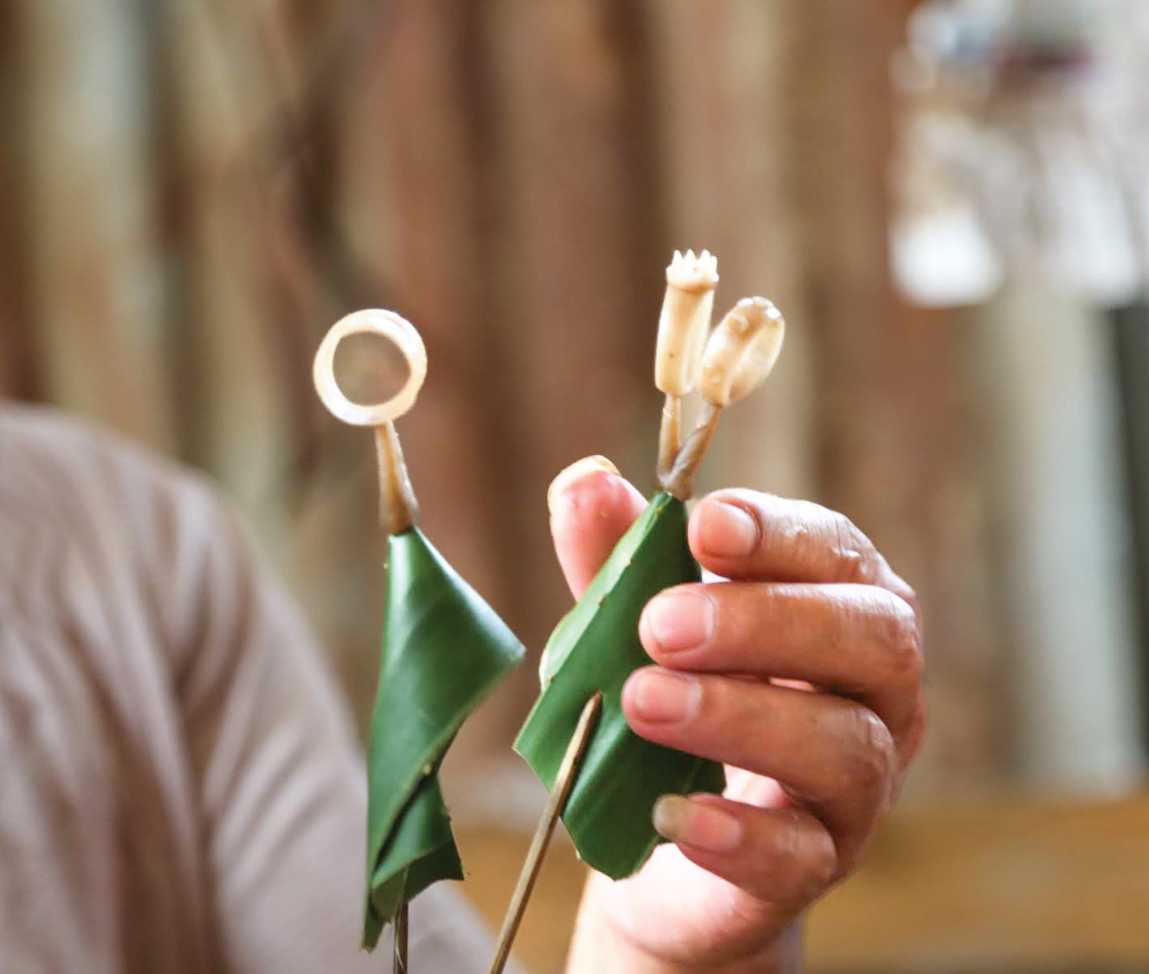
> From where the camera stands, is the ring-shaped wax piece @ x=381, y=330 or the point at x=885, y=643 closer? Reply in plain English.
The ring-shaped wax piece @ x=381, y=330 is nearer the lens.
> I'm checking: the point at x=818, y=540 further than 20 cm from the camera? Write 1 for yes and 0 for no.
1
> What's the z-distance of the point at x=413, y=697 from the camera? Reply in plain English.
Somewhere near 33.3 cm.
